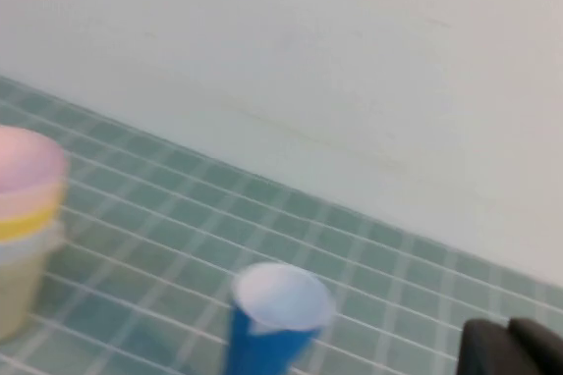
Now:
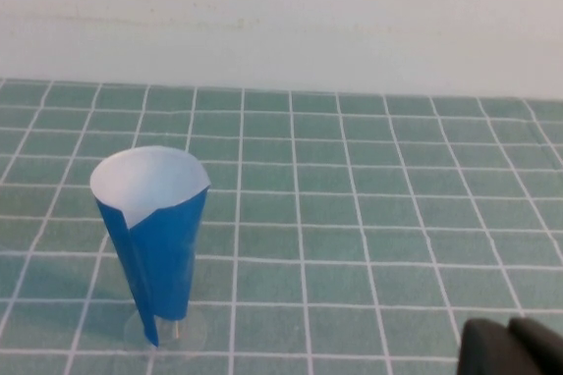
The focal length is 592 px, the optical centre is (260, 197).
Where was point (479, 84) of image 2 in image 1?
out of view
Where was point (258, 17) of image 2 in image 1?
[406, 166]
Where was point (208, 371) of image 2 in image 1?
out of view
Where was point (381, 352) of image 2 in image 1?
out of view
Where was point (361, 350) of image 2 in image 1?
out of view
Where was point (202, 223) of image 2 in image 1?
hidden
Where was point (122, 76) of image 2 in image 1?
[267, 174]
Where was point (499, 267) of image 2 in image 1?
out of view
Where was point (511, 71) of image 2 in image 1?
out of view
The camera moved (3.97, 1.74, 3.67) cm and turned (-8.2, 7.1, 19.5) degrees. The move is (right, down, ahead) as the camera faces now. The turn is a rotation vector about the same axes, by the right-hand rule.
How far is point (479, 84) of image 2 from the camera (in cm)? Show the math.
Match in image 1: out of view, so can't triangulate
Depth ~ 56.0 cm
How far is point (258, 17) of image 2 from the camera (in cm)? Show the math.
Match in image 1: (406, 166)
Lens distortion: small
With the camera's turn undone = (406, 166) rotated by (8.2, -7.1, -19.5) degrees = (301, 48)
Shift in x = 301 - 258 = 43 px
Pixels from centre = 301 - 260 = 41 px
Depth = (focal length * move right - pixels from centre * move ahead) / shift = (592 * 3.97 - 41 * 3.67) / 43 = (2350.24 - 150.47) / 43 = 2199.77 / 43 = 51.2 cm
